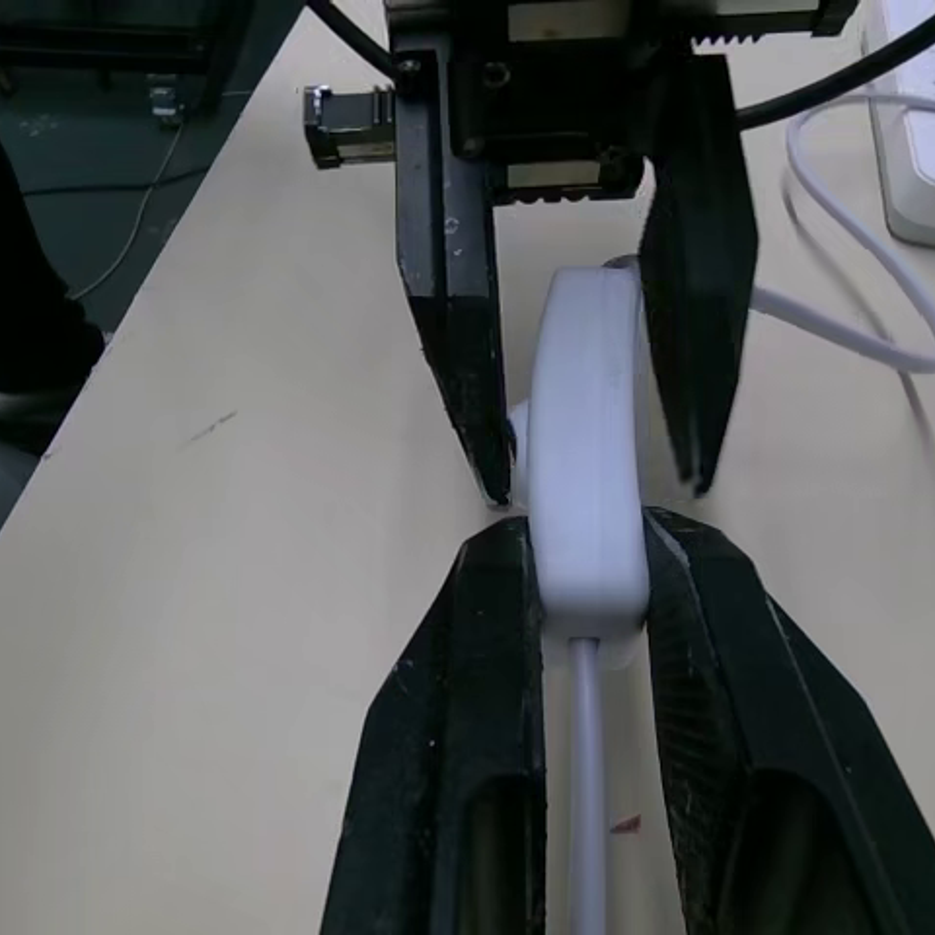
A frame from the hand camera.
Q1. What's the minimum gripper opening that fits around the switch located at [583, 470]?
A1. Roughly 13 mm.

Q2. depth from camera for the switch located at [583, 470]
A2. The depth is 90 mm.

